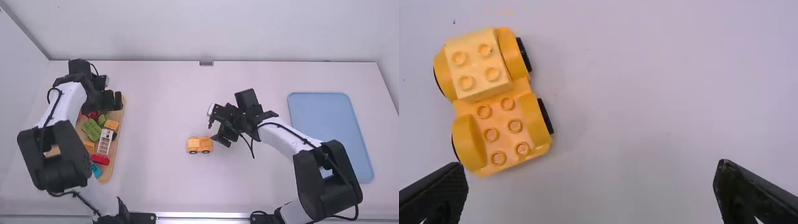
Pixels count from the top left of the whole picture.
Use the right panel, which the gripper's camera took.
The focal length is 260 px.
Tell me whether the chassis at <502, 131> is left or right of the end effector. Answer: Left
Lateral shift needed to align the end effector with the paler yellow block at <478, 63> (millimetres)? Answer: Left: 68 millimetres
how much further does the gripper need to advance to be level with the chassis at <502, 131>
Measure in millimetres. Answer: 66 millimetres
